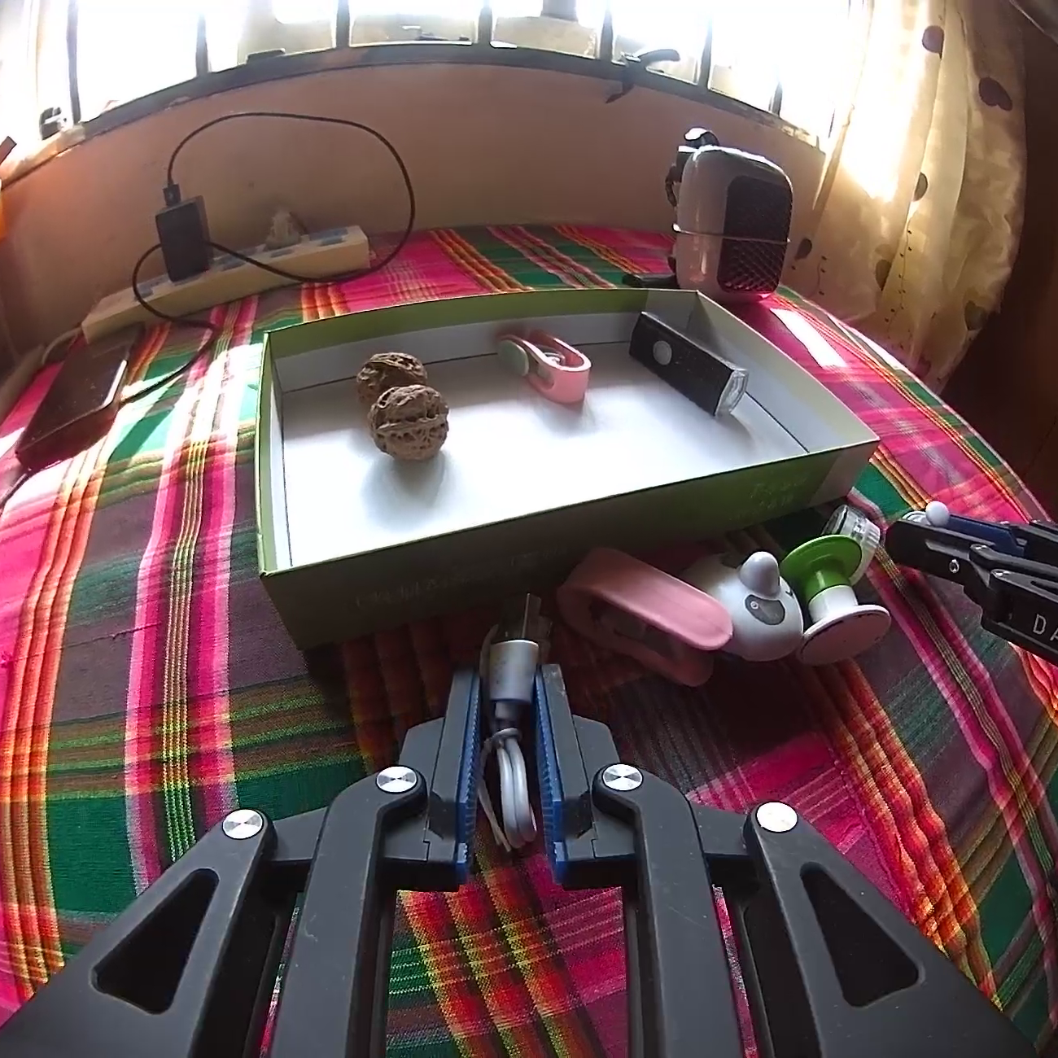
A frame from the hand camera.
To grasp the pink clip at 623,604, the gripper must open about 26 mm.
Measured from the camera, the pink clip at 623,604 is 127 mm away.
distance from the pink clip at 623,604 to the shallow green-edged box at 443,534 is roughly 50 mm
